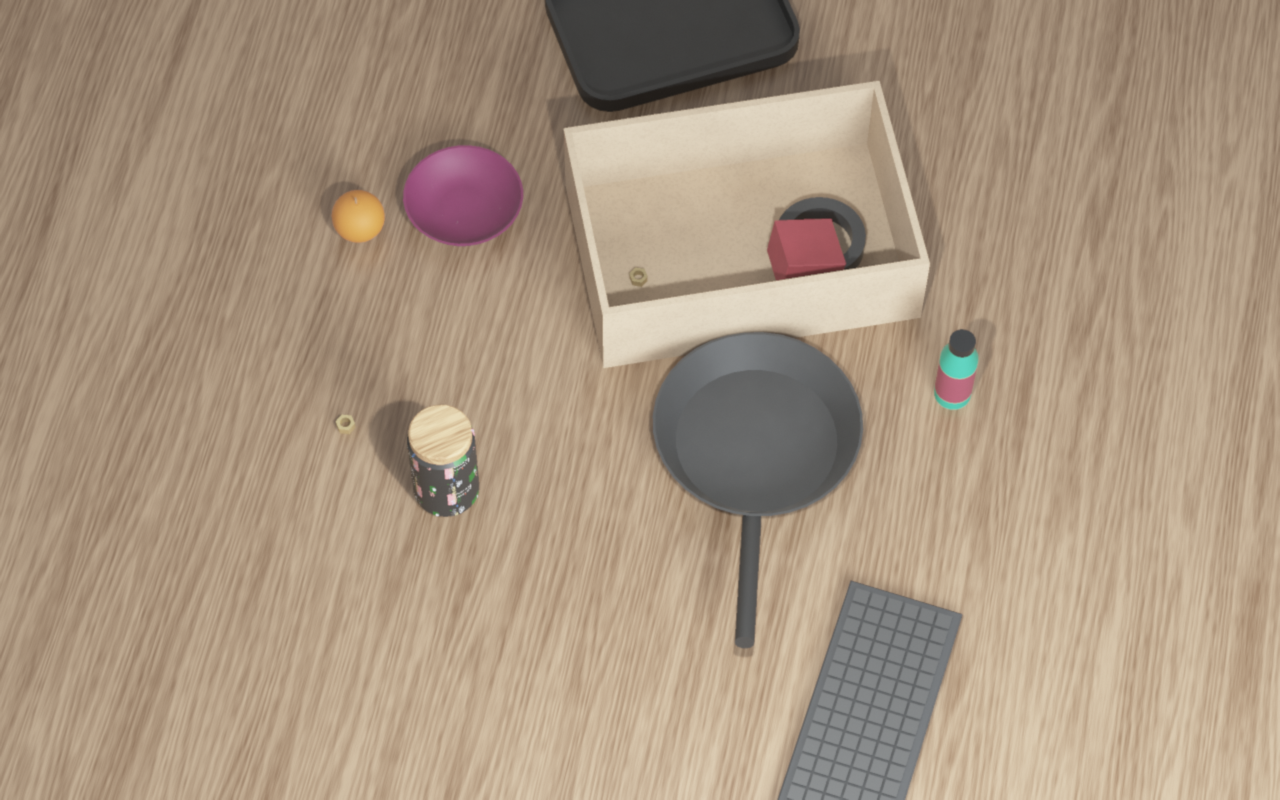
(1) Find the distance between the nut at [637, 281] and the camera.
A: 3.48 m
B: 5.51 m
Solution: A
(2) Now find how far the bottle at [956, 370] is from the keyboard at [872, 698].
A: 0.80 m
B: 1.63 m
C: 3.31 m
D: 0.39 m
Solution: D
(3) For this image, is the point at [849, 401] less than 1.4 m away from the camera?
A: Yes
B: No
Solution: B
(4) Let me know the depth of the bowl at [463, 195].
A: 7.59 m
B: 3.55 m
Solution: B
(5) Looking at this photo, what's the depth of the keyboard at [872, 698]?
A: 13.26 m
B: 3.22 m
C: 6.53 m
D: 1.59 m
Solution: B
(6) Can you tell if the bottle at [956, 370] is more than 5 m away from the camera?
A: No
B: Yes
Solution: A
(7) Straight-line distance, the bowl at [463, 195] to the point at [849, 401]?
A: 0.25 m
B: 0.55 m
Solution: B
